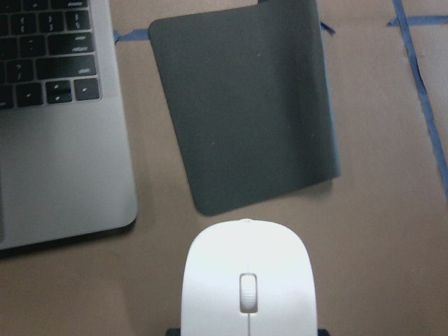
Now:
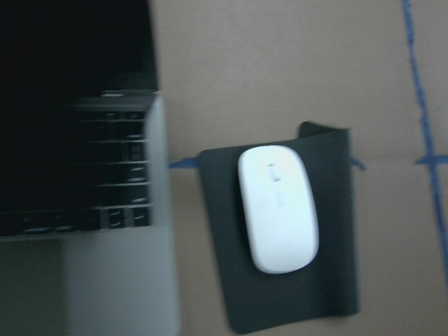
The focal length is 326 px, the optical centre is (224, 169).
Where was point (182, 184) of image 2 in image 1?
[132, 56]
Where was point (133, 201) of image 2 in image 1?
[77, 72]
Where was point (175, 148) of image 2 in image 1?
[121, 19]
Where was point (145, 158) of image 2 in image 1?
[87, 27]
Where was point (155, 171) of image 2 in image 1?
[99, 39]
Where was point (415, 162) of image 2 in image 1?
[387, 24]
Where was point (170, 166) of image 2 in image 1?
[117, 39]
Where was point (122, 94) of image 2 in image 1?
out of view
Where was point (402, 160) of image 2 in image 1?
[373, 23]
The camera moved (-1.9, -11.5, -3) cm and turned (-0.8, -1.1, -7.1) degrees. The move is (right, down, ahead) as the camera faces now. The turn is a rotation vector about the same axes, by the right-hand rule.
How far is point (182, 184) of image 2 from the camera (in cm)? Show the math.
Same point in image 1: (132, 56)
Lens distortion: small
With the camera's turn undone = (132, 56) rotated by (0.8, 1.1, 7.1) degrees = (153, 41)
Disparity in y = 41 - 184 = -143 px
Pixels from centre = 41 - 169 = -128 px
Depth = (focal length * move down - pixels from centre * move ahead) / disparity = (326 * (-11.5) - (-128) * (-3)) / (-143) = (-3749 - 384) / (-143) = -4133 / (-143) = 28.9 cm
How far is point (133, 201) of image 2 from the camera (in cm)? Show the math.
Same point in image 1: (77, 72)
Lens distortion: small
With the camera's turn undone = (77, 72) rotated by (0.8, 1.1, 7.1) degrees = (97, 51)
Disparity in y = 51 - 201 = -150 px
Pixels from centre = 51 - 169 = -118 px
Depth = (focal length * move down - pixels from centre * move ahead) / disparity = (326 * (-11.5) - (-118) * (-3)) / (-150) = (-3749 - 354) / (-150) = -4103 / (-150) = 27.4 cm
